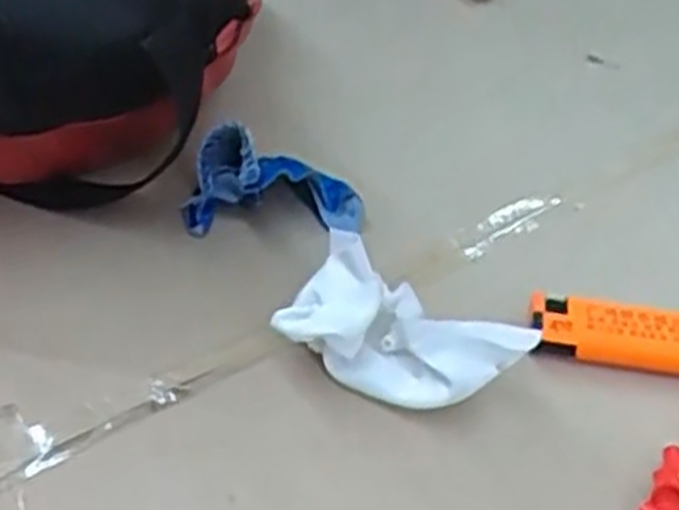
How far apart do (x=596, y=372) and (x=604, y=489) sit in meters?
0.047

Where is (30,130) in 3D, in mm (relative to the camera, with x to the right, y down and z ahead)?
(-114, -46, 372)

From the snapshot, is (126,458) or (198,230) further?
(198,230)

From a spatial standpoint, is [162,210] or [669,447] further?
[162,210]

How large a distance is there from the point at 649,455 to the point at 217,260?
0.580 ft

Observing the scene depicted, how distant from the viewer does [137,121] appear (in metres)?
0.397

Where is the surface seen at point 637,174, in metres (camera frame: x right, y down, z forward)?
(0.131, -0.035, 0.436)

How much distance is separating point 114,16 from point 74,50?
1.8 centimetres

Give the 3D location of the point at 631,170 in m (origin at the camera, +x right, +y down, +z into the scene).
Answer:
(0.128, -0.037, 0.439)

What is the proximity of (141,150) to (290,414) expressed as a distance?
0.474 feet

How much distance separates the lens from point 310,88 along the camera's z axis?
528 millimetres

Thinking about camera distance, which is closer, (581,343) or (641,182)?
(581,343)

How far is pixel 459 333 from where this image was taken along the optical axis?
32.7cm

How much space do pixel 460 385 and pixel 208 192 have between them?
0.144 m

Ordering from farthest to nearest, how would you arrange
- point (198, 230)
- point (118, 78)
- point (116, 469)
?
point (198, 230) > point (118, 78) > point (116, 469)

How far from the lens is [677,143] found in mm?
453

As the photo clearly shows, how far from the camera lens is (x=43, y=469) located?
32.7cm

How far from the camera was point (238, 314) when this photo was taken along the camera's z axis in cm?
36.9

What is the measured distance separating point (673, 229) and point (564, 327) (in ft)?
0.302

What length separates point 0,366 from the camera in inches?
13.98

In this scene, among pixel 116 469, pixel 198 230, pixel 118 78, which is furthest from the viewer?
pixel 198 230

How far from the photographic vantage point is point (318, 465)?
0.326m

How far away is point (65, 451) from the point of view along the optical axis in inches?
13.01
